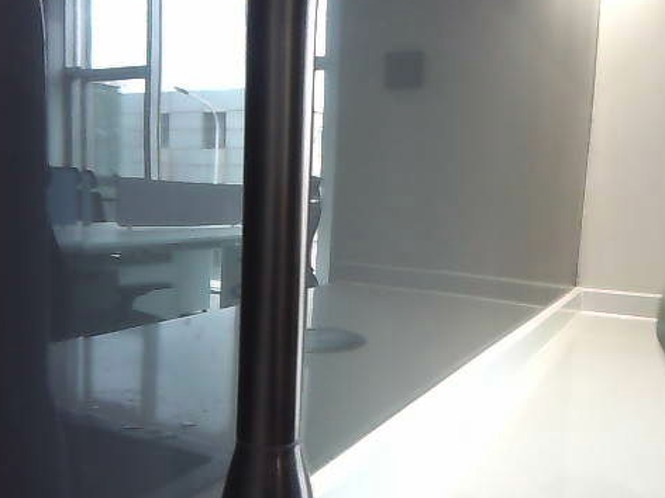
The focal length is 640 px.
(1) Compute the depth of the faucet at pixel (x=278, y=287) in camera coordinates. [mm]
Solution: 221 millimeters
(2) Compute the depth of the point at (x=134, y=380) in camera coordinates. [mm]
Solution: 285 millimeters
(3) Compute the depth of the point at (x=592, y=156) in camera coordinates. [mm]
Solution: 1326 millimeters
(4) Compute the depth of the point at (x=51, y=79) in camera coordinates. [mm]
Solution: 239 millimeters
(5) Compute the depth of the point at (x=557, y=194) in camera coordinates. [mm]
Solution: 1082 millimeters
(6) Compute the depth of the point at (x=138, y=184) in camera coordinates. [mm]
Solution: 278 millimeters
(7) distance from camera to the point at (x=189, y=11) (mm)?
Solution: 296 millimeters
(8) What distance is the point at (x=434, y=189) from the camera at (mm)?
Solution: 593 millimeters
